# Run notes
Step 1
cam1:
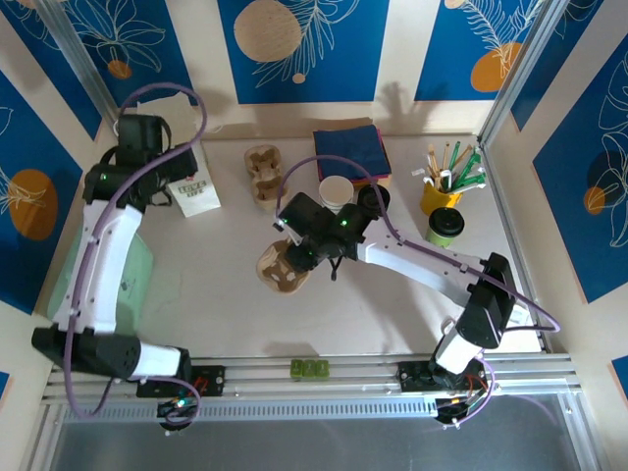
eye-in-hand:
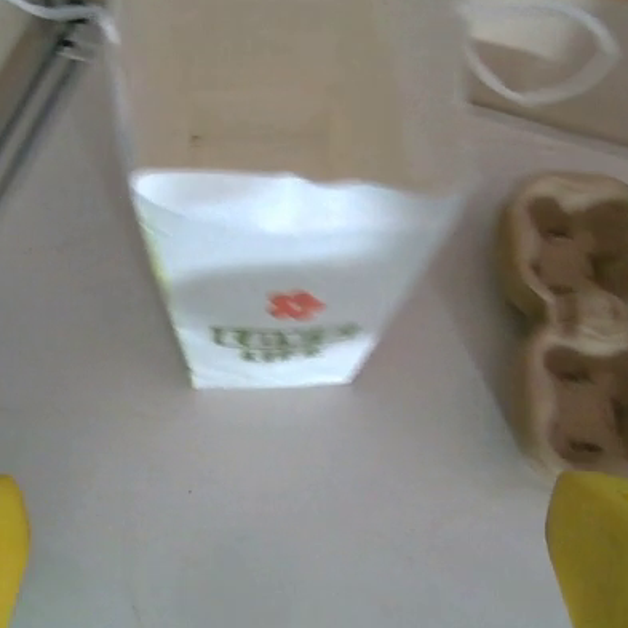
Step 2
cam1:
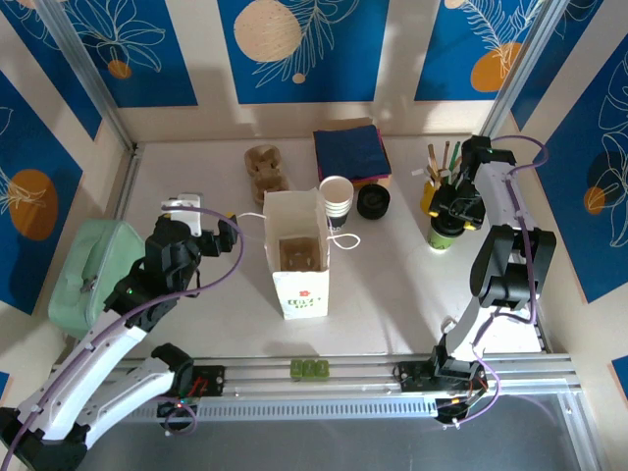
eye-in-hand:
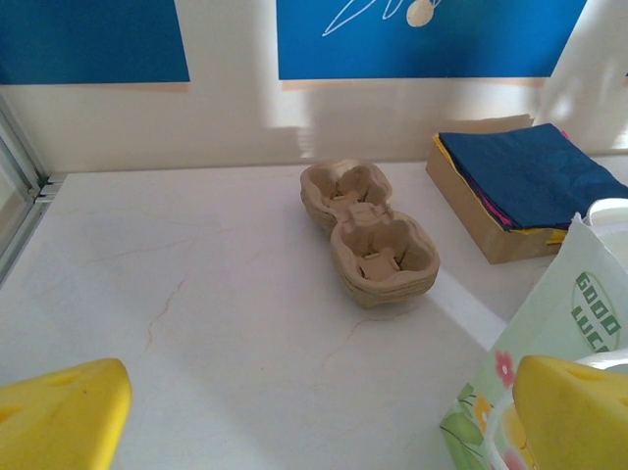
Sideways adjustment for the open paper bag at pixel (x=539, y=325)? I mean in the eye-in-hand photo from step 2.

right 11.1 cm

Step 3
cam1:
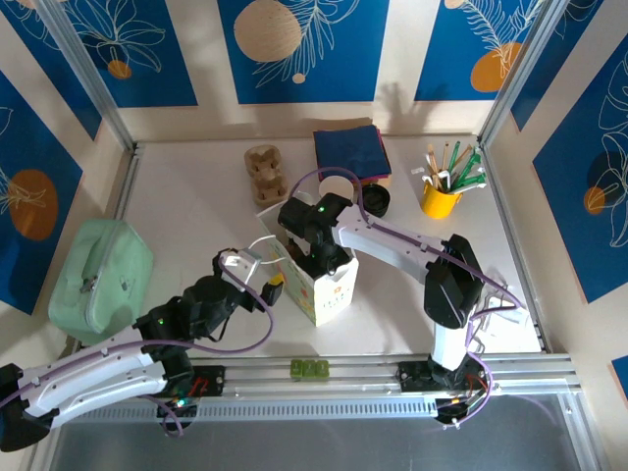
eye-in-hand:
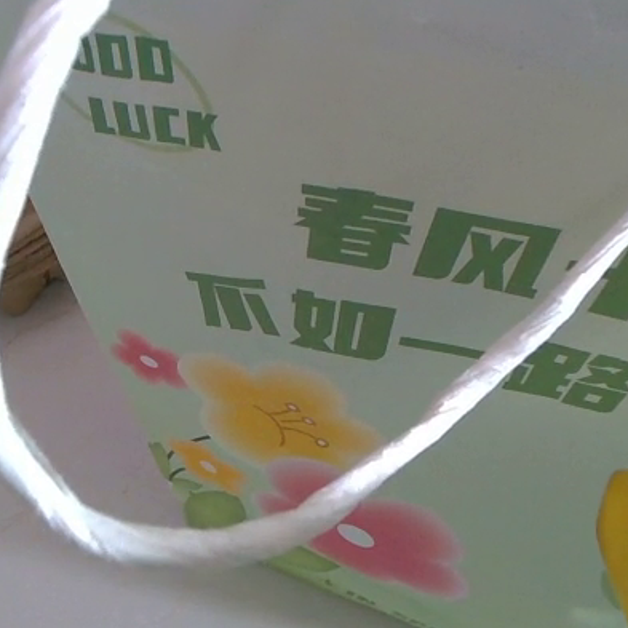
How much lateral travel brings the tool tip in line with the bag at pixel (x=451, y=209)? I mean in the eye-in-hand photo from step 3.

right 2.9 cm

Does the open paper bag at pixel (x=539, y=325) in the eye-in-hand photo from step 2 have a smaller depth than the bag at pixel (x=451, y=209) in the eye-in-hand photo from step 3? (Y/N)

N

